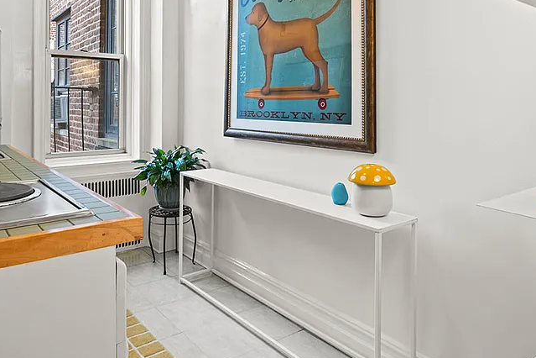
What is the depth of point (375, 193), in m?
1.777
